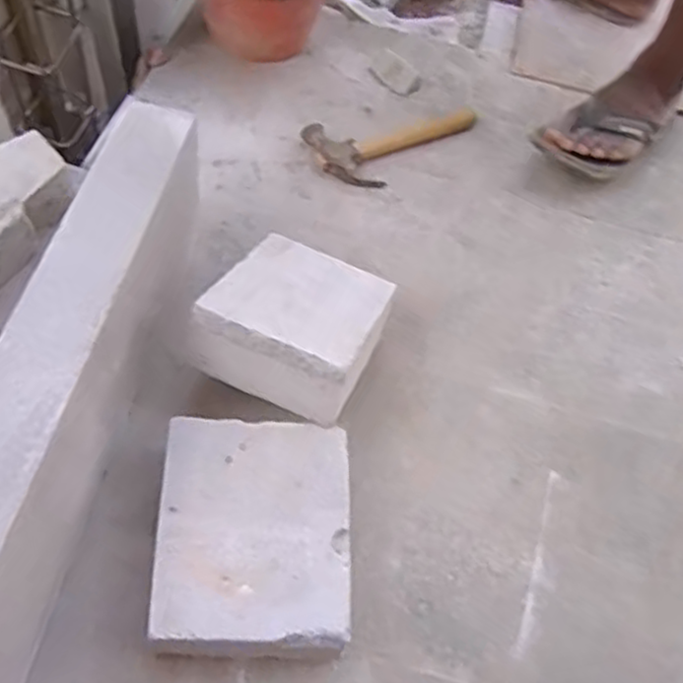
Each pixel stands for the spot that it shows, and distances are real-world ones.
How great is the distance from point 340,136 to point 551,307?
358 millimetres

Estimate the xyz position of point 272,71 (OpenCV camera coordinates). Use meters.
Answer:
(-0.102, -0.400, 1.070)

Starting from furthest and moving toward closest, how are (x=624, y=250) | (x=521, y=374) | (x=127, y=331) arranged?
(x=624, y=250)
(x=521, y=374)
(x=127, y=331)

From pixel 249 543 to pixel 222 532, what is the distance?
0.084 ft

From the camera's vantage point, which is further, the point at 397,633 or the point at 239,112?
the point at 239,112

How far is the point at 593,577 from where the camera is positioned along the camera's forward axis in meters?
0.746

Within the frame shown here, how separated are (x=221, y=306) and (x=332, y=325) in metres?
0.110

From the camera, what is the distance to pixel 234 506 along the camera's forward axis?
65.3cm

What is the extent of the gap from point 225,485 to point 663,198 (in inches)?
28.80

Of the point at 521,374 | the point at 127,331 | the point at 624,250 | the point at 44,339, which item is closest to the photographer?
the point at 44,339

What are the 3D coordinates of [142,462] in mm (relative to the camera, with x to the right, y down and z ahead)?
(-201, 122, 741)

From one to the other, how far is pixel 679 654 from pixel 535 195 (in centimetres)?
55.4

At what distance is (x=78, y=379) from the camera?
0.569m

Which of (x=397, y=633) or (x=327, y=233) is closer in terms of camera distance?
(x=397, y=633)

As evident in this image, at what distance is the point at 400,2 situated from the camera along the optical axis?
5.309 feet

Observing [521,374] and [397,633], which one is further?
[521,374]

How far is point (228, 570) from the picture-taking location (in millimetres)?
623

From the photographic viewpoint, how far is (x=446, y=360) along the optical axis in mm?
853

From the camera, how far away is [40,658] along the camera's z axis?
0.625 metres

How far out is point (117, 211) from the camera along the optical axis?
648 millimetres

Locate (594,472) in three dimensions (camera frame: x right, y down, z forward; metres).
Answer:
(0.260, 0.134, 0.796)

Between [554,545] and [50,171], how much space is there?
2.241ft

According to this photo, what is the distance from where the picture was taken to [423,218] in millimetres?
960
